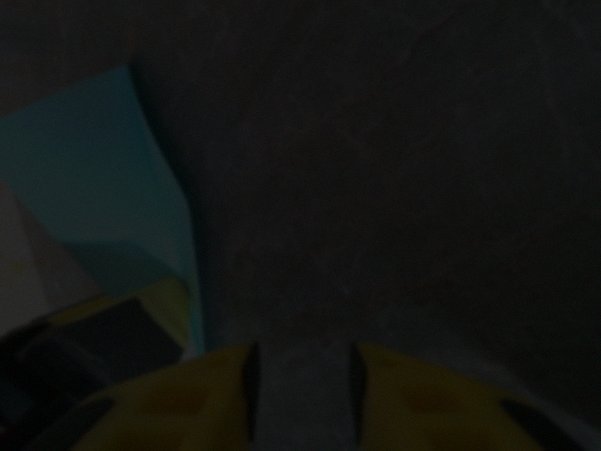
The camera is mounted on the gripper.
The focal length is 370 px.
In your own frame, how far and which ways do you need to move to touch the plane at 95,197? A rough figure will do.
left: 11 centimeters, then up: 0 centimeters, then forward: 11 centimeters
